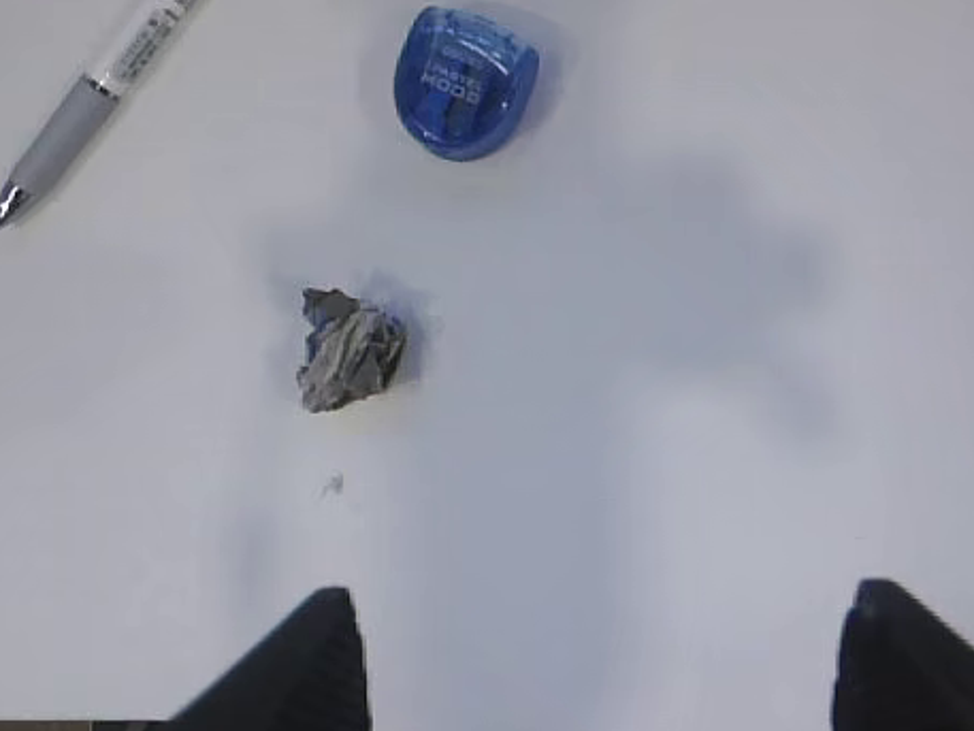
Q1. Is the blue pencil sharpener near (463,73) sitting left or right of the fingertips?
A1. left

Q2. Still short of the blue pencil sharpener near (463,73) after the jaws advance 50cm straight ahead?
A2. no

